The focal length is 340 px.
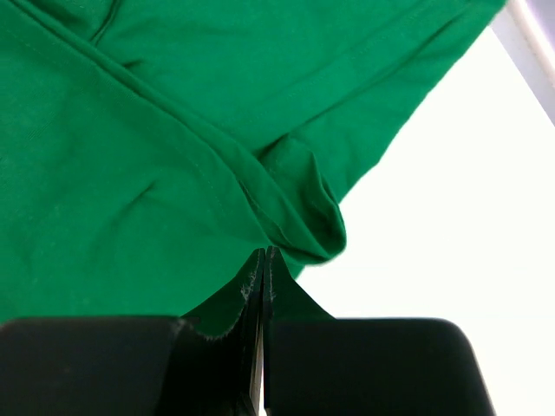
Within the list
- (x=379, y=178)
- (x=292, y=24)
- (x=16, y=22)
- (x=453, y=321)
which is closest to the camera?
(x=16, y=22)

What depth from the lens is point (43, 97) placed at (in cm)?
15.7

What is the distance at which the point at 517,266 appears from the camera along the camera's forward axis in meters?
0.29

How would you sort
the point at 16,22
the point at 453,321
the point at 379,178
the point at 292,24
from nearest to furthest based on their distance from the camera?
the point at 16,22 → the point at 292,24 → the point at 379,178 → the point at 453,321

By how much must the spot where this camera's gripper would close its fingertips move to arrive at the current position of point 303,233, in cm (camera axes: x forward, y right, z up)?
(5.2, 1.9, 0.6)

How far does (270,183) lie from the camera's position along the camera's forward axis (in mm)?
192

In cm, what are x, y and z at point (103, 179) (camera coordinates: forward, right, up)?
(17.2, -8.9, 1.6)

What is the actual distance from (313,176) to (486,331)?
22.3 cm

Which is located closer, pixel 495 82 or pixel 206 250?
pixel 206 250

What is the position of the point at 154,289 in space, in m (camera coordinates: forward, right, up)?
(0.195, -0.071, -0.045)

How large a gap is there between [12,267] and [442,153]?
0.873 ft

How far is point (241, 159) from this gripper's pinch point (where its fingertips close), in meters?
0.06

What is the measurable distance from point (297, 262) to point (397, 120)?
0.362 feet

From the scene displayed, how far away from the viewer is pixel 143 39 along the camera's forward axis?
16.0 cm

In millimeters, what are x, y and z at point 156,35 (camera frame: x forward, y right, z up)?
(161, -58, 83)

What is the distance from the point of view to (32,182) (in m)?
0.16

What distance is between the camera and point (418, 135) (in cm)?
22.9

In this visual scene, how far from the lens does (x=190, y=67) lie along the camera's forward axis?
0.17 metres

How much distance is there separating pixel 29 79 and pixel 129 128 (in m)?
0.05

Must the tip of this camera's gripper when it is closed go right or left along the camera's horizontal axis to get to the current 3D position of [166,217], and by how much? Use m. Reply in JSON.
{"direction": "left", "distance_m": 0.056}

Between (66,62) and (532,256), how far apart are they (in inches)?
14.05

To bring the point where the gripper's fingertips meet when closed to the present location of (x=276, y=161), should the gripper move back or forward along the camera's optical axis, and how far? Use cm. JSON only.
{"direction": "forward", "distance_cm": 4.8}

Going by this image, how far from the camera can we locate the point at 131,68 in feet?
0.53

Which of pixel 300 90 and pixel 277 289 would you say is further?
pixel 300 90

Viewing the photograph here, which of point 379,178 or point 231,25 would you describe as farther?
point 379,178

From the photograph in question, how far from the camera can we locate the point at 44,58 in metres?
0.15

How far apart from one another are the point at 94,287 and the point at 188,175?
80mm
